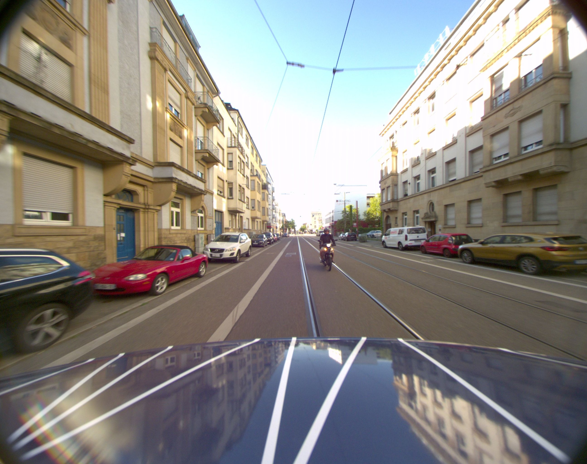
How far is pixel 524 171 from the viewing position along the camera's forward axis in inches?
419

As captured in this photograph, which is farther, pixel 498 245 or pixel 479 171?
pixel 479 171

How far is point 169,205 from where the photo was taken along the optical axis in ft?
38.4

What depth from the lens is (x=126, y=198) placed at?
983 centimetres

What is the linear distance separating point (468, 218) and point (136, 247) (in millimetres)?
21160

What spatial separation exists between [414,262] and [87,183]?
1489 cm

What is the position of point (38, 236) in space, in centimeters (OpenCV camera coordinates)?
(-711, 6, 572)

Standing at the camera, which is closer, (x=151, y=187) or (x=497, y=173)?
(x=151, y=187)

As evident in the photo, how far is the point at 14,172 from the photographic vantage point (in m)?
5.29

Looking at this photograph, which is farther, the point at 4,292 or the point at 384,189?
the point at 384,189

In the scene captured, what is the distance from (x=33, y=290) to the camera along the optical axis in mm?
2915

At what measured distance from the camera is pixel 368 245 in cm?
2433

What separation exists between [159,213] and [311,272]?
8.60 meters

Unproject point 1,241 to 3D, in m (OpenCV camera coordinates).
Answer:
(-7.15, 0.18, 5.02)

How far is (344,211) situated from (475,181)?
49.7 meters

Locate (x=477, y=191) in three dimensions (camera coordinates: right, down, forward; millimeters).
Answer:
(12672, -2943, 14254)

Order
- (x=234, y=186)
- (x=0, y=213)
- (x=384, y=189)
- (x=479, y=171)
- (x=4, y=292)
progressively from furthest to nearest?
(x=384, y=189) → (x=234, y=186) → (x=479, y=171) → (x=0, y=213) → (x=4, y=292)

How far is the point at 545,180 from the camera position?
10.4m

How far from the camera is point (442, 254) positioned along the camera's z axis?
1267cm

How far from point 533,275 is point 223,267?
41.5ft

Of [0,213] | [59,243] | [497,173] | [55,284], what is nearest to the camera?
[55,284]

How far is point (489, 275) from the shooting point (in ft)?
26.4

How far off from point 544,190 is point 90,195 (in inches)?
801
